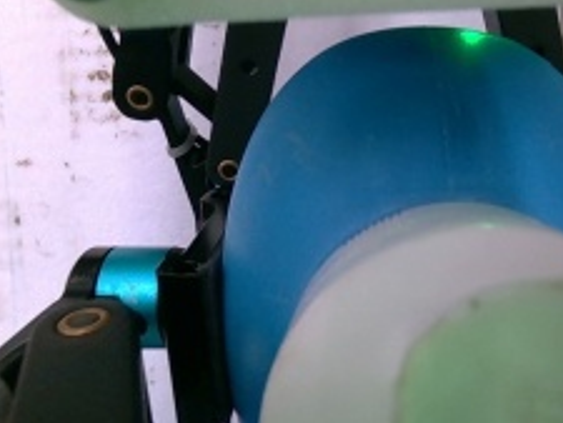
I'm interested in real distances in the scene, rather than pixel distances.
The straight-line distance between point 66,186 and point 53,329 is 0.252 m.
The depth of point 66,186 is 0.313 m.
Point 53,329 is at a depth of 0.078 m.
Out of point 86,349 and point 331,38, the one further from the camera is point 331,38.
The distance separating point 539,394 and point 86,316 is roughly 0.060 m.
